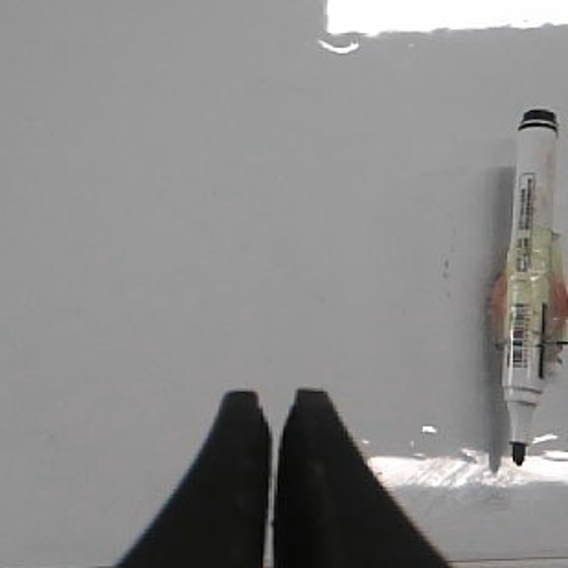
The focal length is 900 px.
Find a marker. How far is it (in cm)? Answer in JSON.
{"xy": [528, 289], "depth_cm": 34.0}
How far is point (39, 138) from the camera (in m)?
0.381
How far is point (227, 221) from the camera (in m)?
0.370
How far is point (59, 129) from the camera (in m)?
0.383
